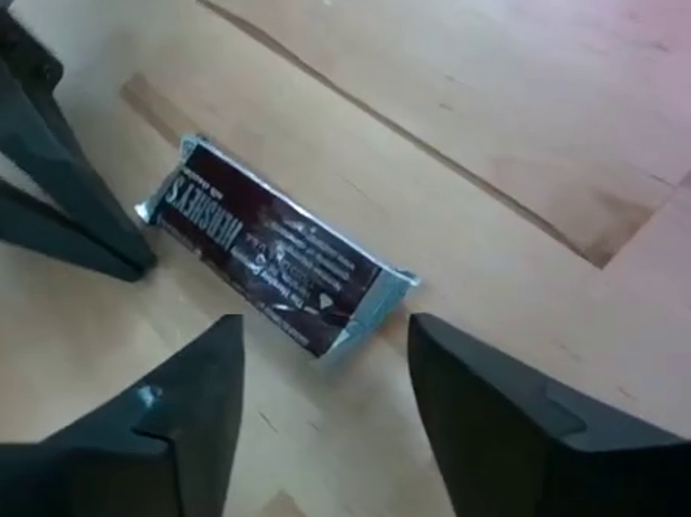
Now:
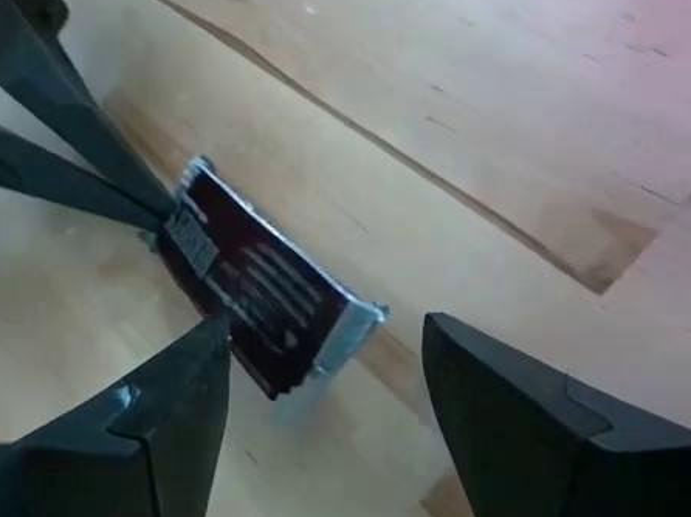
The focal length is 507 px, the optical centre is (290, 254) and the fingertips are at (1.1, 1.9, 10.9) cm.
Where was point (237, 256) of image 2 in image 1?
[262, 230]
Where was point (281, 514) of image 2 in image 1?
[315, 470]
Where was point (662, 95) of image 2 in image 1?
[661, 86]
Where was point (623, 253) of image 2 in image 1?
[622, 230]
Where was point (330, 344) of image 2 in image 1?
[365, 305]
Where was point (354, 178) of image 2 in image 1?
[370, 159]
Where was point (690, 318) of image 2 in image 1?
[687, 293]
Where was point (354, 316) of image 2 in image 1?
[386, 281]
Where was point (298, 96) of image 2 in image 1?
[315, 82]
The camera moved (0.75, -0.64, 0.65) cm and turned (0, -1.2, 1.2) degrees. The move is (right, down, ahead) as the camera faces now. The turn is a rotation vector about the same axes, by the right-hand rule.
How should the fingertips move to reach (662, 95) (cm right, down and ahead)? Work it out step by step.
In image 1: (661, 86)
Lens distortion: small
With the camera's turn undone = (661, 86) rotated by (0, 1.2, -1.2) degrees = (674, 75)
Shift in y = 75 - 95 = -20 px
Pixels from centre = 75 - 254 = -179 px
Depth = (focal length * move down - pixels from centre * move ahead) / shift = (507 * (-0.64) - (-179) * 0.65) / (-20) = (-324.48 - (-116.35)) / (-20) = -208.13 / (-20) = 10.4 cm
Right of the camera = (x - centre x) * depth / focal length = (662 - 290) * 10.4 / 507 = 7.6 cm
Down from the camera = (y - centre y) * depth / focal length = (95 - 254) * 10.4 / 507 = -3.3 cm
From the fingertips = (right, down, depth) - fingertips = (7.6, -3.3, 10.4) - (1.1, 1.9, 10.9) = (6.5, -5.2, -0.5) cm
Between the fingers? no
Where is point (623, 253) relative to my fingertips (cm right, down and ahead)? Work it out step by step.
In image 1: (622, 230)
Lens distortion: small
With the camera's turn undone = (622, 230) rotated by (0, 1.2, -1.2) degrees = (637, 223)
Shift in y = 223 - 253 = -30 px
Pixels from centre = 223 - 254 = -31 px
Depth = (focal length * move down - pixels from centre * move ahead) / shift = (507 * (-0.64) - (-31) * 0.65) / (-30) = (-324.48 - (-20.15)) / (-30) = -304.33 / (-30) = 10.1 cm
Right of the camera = (x - centre x) * depth / focal length = (623 - 290) * 10.1 / 507 = 6.6 cm
Down from the camera = (y - centre y) * depth / focal length = (253 - 254) * 10.1 / 507 = 0.0 cm
From the fingertips = (right, down, depth) - fingertips = (6.6, 0.0, 10.1) - (1.1, 1.9, 10.9) = (5.5, -1.9, -0.8) cm
Between the fingers? no
